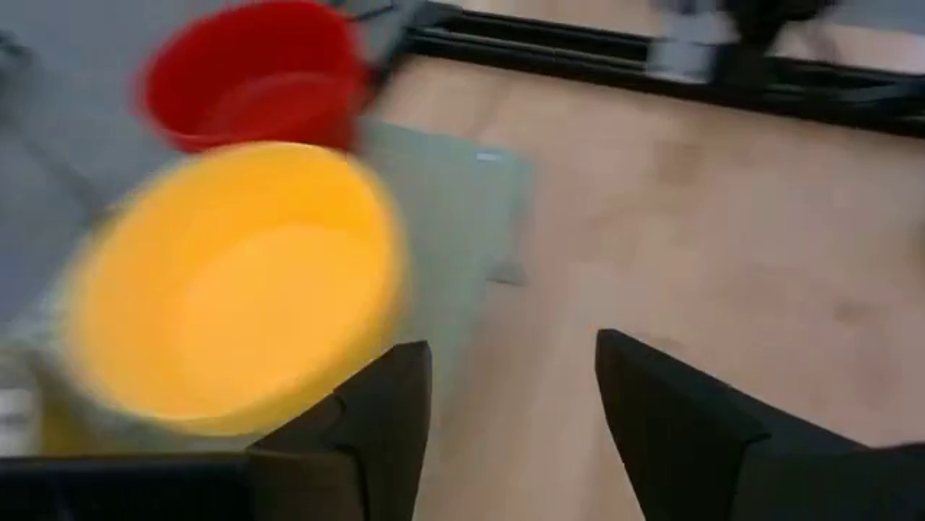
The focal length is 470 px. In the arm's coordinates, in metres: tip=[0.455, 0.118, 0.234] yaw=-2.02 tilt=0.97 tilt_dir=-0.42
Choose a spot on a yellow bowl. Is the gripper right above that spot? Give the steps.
Yellow bowl: at (236, 282)
Where the gripper would land: (501, 507)
Offset right in the picture ≈ -0.120 m
Offset up in the picture ≈ 0.071 m
Picture right, in the arm's axes = (cos(yaw), sin(yaw)) = (cos(-2.02), sin(-2.02)) = (-0.434, -0.901)
Picture up, in the arm's axes = (-sin(yaw), cos(yaw)) = (0.901, -0.434)
Move = offset right × picture right + offset up × picture up = -0.120 × (-0.434, -0.901) + 0.071 × (0.901, -0.434) = (0.116, 0.077) m
Goal = tip + move = (0.455, 0.118) + (0.116, 0.077) = (0.571, 0.195) m
Distance to move = √(0.116² + 0.077²) = 0.139 m
Lined up (within 0.02 m)? 0.139 ≥ 0.02, so no
